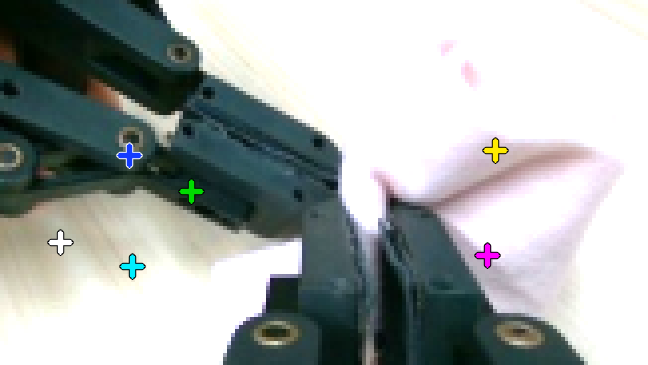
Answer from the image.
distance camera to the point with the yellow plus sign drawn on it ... 0.084 metres
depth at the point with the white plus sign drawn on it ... 0.167 metres
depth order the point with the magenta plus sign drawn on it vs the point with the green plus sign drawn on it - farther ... the point with the green plus sign drawn on it
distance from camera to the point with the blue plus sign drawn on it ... 0.108 metres
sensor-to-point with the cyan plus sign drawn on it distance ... 0.157 metres
